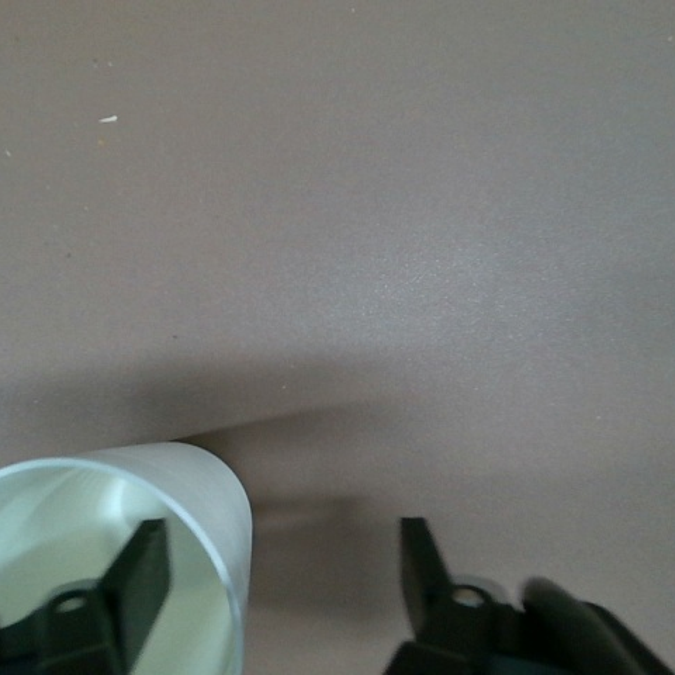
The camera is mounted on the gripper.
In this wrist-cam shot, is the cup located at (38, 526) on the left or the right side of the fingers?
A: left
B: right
A: left
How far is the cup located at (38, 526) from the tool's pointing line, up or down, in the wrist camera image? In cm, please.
0.7cm up
